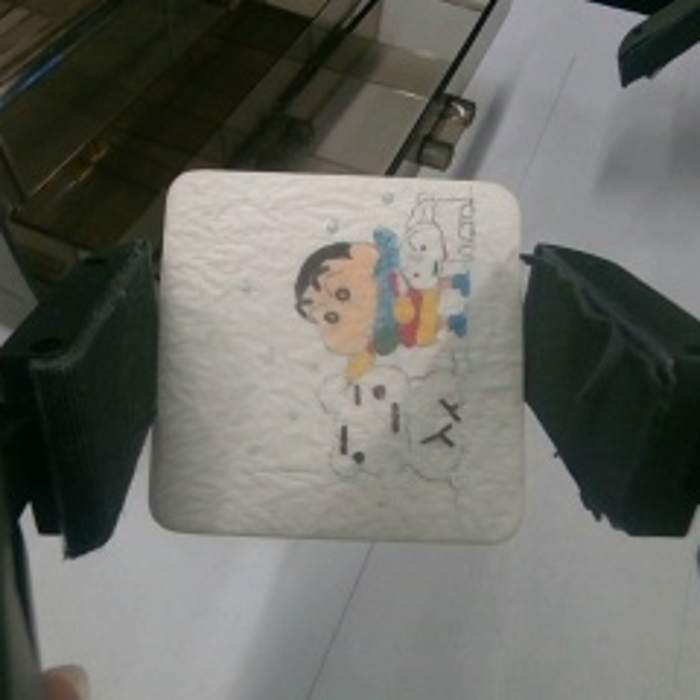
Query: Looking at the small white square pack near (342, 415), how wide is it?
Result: 0.054 m
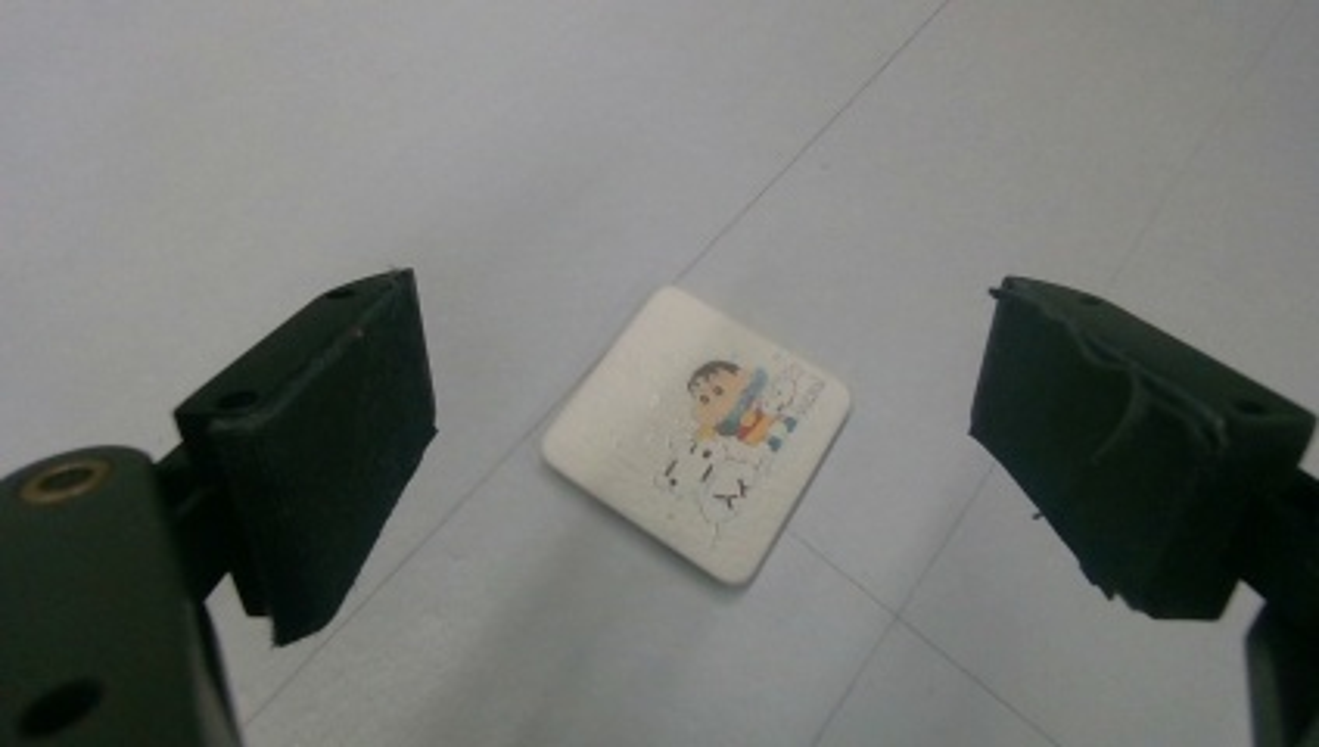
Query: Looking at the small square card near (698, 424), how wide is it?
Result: 0.057 m
